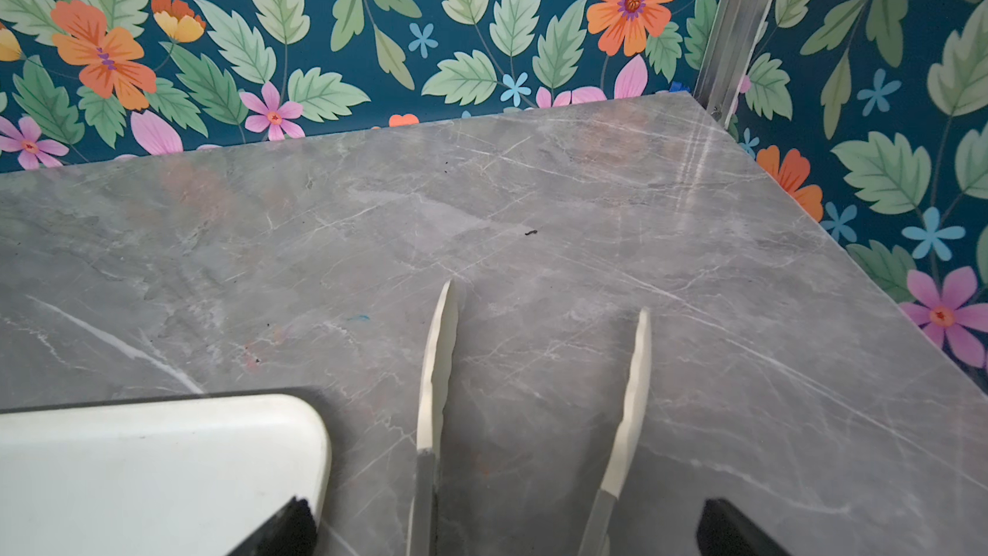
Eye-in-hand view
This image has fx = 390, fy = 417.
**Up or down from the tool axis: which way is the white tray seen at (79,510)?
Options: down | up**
down

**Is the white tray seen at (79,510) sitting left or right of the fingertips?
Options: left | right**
left

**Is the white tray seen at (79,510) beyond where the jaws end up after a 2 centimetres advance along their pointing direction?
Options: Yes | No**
Yes

